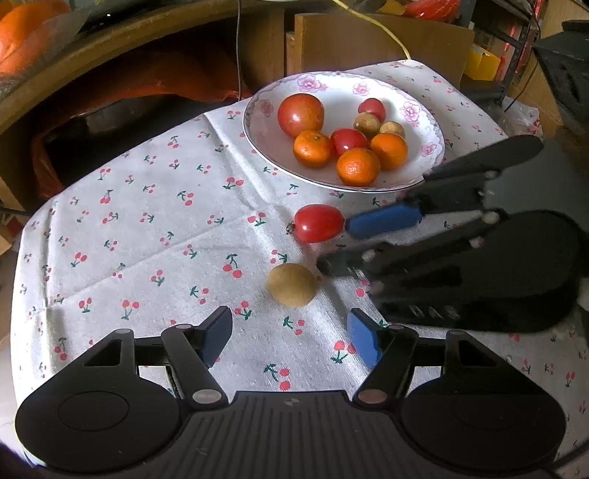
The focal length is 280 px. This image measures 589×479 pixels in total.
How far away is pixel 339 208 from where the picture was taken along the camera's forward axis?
0.722 ft

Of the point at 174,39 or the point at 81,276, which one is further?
the point at 174,39

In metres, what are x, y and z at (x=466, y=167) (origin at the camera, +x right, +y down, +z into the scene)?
(0.097, -0.041, 0.132)

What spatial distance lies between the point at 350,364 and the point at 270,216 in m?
0.124

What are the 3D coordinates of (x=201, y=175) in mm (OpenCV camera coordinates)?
(-85, -59, 240)

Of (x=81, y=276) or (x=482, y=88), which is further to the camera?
(x=482, y=88)

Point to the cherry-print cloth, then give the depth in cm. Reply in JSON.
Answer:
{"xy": [141, 220], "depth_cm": 21.5}

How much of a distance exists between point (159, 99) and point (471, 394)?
1.455ft

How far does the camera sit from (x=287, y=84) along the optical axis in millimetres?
270

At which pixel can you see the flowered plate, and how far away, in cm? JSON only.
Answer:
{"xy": [254, 126], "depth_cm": 23.3}

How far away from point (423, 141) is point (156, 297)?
0.884ft

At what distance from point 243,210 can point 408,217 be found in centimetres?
12.7

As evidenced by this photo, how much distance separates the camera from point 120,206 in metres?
0.222

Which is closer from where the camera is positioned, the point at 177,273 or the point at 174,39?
the point at 177,273

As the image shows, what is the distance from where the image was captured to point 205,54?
40.3 cm

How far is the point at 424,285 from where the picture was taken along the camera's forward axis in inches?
3.77

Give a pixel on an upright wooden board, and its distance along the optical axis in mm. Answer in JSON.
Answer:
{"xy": [382, 40], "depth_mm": 326}

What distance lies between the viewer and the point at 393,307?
107 millimetres

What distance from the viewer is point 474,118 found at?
0.299 metres

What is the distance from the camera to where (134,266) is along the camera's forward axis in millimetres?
192
